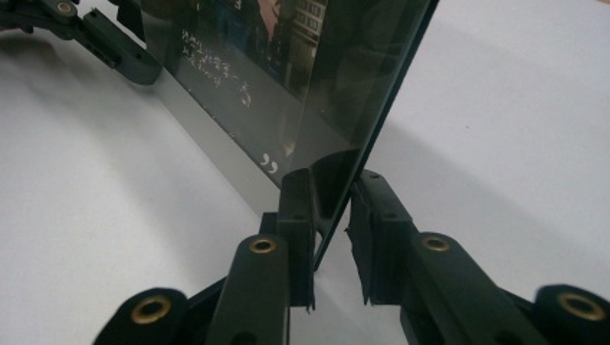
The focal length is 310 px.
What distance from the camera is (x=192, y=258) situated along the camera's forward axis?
5.35 inches

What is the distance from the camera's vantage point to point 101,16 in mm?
172

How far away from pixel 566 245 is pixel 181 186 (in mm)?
186

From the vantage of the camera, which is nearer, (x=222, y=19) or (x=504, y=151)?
(x=222, y=19)

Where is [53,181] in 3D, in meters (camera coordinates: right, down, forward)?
(-0.128, 0.005, 0.158)

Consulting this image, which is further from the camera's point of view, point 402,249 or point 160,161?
point 160,161

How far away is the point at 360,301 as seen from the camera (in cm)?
12.7

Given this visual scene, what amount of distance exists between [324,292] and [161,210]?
0.085m

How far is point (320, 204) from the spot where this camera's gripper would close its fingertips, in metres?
0.021

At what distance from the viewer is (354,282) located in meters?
0.131

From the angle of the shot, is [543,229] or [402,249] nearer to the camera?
[402,249]

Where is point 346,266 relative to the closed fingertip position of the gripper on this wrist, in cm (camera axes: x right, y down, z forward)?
(0.9, 3.4, 2.3)

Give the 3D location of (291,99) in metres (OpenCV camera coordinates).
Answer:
(-0.004, -0.020, 0.087)

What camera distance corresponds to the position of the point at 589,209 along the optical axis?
0.513 ft

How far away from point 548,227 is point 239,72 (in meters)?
0.159

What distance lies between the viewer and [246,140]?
0.120 m

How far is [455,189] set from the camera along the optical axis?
0.162 metres

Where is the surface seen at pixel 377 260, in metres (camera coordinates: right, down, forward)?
(0.017, 0.021, 0.075)

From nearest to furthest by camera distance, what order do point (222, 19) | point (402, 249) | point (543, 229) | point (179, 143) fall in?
point (402, 249)
point (222, 19)
point (543, 229)
point (179, 143)

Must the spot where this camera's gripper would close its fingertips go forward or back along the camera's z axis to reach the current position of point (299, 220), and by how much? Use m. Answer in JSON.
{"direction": "back", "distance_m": 0.040}

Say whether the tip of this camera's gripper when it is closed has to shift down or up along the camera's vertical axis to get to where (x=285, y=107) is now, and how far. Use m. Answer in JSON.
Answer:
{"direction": "up", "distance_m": 0.025}

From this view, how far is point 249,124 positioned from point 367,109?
0.178 ft

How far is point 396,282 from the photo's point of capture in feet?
0.251

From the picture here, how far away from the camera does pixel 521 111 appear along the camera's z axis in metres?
0.200

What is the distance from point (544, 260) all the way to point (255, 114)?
14.2 cm

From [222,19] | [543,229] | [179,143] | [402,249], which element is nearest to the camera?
[402,249]

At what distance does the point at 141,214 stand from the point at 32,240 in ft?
0.152
